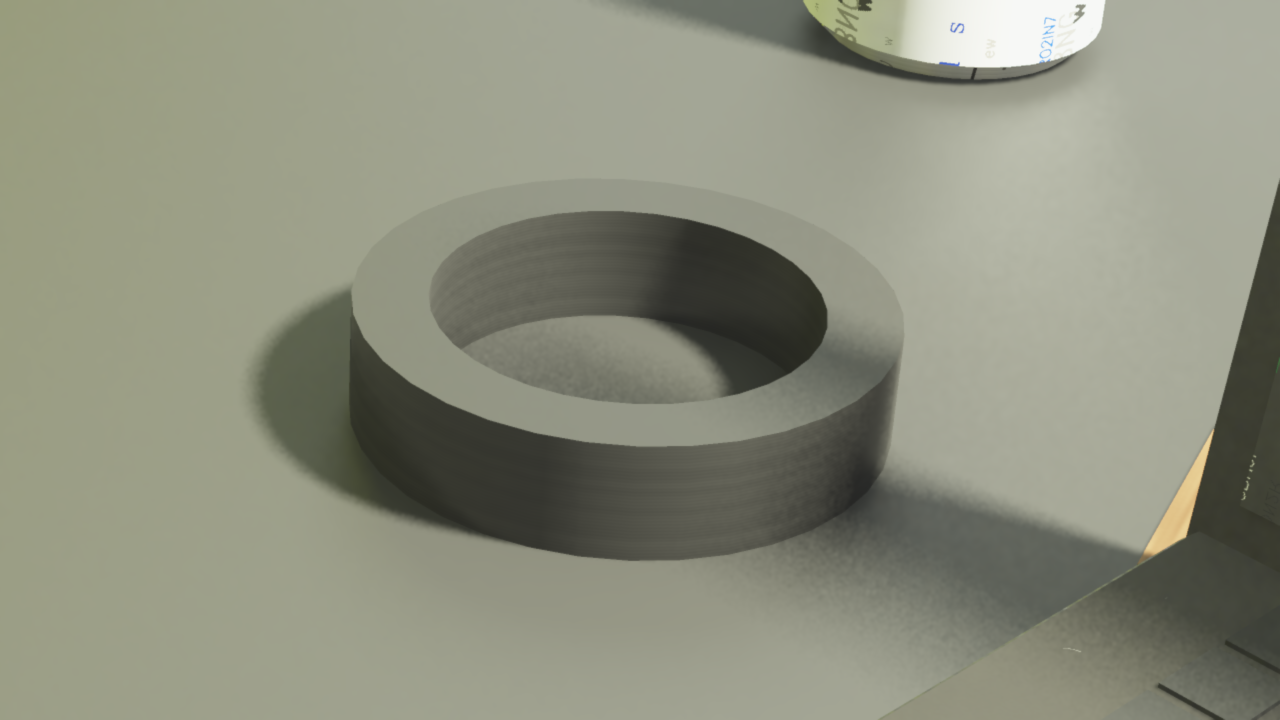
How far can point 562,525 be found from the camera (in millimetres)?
545

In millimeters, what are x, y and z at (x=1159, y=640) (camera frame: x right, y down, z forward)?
(87, 47, 515)

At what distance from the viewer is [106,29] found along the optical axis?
2.403ft

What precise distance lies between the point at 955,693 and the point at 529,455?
91 mm

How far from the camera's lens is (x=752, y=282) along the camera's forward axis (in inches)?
24.06

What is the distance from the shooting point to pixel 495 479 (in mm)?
545

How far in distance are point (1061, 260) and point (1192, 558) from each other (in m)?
0.14

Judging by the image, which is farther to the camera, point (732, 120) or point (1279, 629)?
point (732, 120)

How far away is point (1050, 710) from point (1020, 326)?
0.502 feet

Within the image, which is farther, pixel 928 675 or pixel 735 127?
pixel 735 127

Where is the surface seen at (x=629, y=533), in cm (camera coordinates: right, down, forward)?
(-0.2, 3.1, 54.5)

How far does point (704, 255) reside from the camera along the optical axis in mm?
615

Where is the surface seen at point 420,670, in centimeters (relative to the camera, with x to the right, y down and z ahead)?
(-3.7, 5.2, 51.4)

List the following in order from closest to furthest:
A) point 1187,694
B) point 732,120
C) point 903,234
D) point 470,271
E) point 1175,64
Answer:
1. point 1187,694
2. point 470,271
3. point 903,234
4. point 732,120
5. point 1175,64

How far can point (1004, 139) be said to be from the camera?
712mm

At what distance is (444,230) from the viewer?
602 millimetres

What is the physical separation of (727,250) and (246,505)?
116 millimetres

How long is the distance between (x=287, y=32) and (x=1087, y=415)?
9.33 inches

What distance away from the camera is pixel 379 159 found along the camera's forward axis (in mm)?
681

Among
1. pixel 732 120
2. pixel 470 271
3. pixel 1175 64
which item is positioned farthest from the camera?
pixel 1175 64

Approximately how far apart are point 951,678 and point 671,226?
0.14 meters

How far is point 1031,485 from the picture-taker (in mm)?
579

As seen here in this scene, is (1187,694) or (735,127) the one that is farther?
(735,127)
